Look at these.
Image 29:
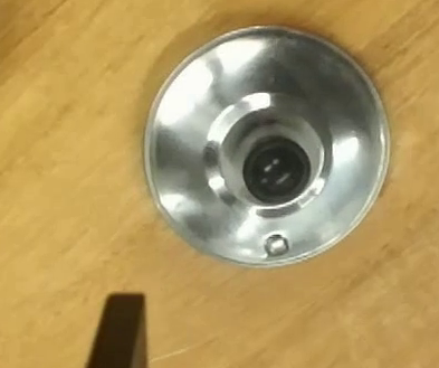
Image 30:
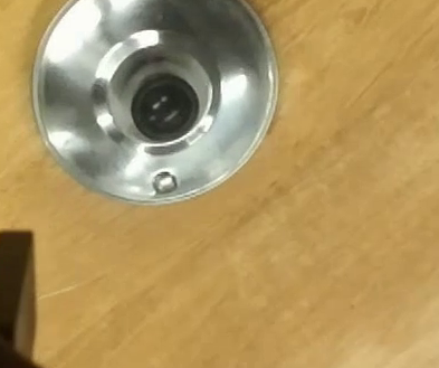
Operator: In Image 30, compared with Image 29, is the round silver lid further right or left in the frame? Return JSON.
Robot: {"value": "left"}
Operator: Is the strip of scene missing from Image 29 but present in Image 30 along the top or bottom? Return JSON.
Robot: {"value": "bottom"}
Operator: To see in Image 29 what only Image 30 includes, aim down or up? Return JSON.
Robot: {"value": "down"}
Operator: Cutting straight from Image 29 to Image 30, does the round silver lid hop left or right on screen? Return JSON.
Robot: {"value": "left"}
